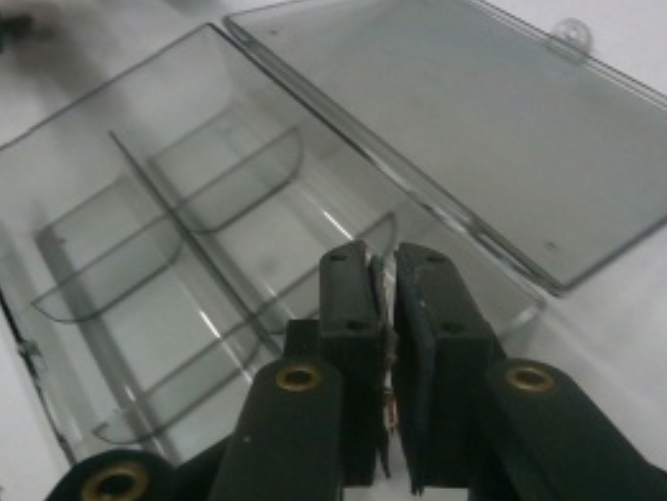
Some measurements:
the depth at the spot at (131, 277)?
About 8.5 in

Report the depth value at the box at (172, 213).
About 8.2 in

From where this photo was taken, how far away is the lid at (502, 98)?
About 9.7 in

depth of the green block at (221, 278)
Not in the image

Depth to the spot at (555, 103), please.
About 9.4 in

